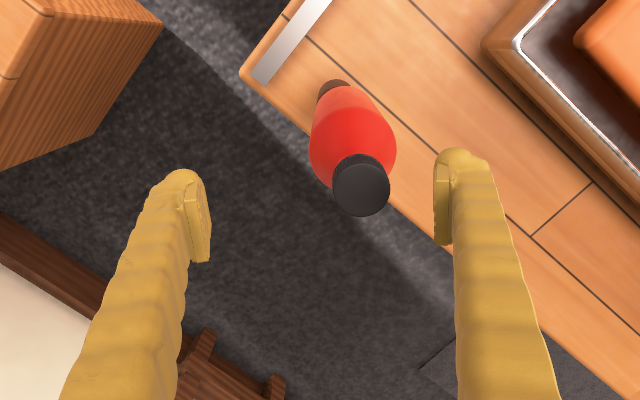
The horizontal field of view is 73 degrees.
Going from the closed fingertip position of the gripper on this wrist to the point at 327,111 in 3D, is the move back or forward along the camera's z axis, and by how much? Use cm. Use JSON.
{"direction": "forward", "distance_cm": 11.3}

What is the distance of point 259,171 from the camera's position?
5.540 feet

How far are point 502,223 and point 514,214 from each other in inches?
26.87

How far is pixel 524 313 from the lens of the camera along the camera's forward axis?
0.102m

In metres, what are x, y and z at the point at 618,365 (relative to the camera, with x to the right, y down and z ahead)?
(0.609, 0.338, 0.878)

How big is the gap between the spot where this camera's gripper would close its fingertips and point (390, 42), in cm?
51.3

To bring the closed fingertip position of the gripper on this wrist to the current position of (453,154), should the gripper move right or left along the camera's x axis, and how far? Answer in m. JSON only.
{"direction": "right", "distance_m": 0.066}

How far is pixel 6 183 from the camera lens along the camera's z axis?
1726 mm

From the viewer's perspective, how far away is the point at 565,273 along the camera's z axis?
807 millimetres

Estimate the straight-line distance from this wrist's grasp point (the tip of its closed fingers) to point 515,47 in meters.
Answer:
0.446

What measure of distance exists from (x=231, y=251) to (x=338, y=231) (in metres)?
0.459

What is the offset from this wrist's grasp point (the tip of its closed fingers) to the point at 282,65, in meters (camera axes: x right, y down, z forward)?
(-0.060, -0.212, 0.453)

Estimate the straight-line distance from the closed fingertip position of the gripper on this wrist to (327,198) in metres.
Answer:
1.489

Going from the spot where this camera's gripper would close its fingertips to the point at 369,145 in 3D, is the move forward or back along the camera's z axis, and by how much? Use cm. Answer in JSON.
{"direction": "forward", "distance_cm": 5.9}

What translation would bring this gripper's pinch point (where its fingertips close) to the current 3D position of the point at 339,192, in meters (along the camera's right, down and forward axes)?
(0.012, -0.002, 0.018)

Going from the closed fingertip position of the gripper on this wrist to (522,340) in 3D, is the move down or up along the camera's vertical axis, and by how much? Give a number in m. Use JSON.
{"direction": "down", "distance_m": 0.033}

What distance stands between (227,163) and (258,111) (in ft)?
0.789

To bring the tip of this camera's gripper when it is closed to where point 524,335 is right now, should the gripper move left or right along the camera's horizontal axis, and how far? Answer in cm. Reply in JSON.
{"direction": "right", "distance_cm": 4.5}

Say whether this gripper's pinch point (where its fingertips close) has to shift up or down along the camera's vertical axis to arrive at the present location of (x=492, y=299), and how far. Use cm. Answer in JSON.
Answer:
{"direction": "down", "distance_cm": 2.7}

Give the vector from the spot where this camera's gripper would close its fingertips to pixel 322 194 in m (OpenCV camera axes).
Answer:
(0.010, -0.019, 1.483)
